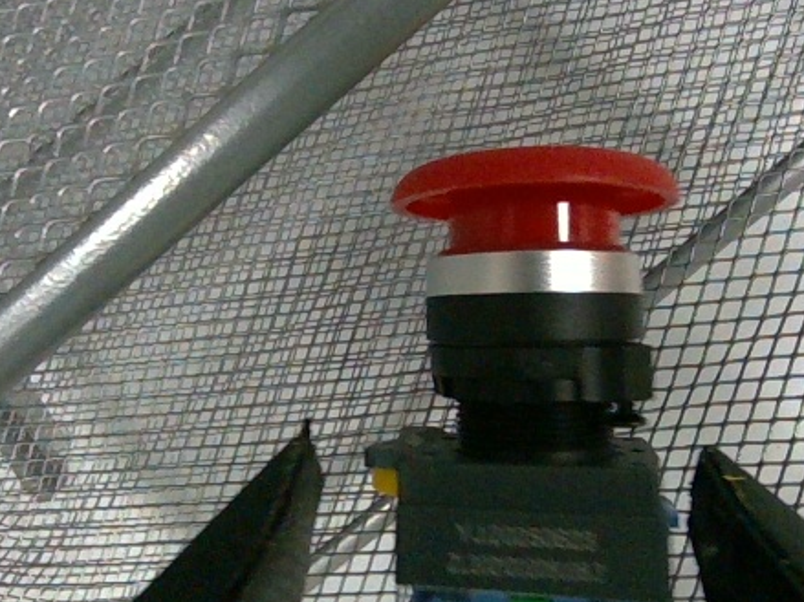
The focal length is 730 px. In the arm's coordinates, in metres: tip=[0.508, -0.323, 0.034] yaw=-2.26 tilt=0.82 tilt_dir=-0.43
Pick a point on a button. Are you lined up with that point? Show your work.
Button: pixel (537, 205)
Spot straight below the gripper: (490, 441)
Error right in the image ~ 0.008 m
Error up in the image ~ 0.029 m
Image right, in the arm's axes = (cos(yaw), sin(yaw)) = (cos(-2.26), sin(-2.26)) = (-0.636, -0.772)
Image up, in the arm's axes = (-sin(yaw), cos(yaw)) = (0.772, -0.636)
Move = error right * image right + error up * image up = 0.008 * (-0.636, -0.772) + 0.029 * (0.772, -0.636) = (0.017, -0.025) m
Target = tip + move = (0.508, -0.323) + (0.017, -0.025) = (0.525, -0.348) m
Distance to move = sqrt(0.017**2 + (-0.025)**2) = 0.030 m
Lined up (within 0.02 m)? 0.030 >= 0.02, so no
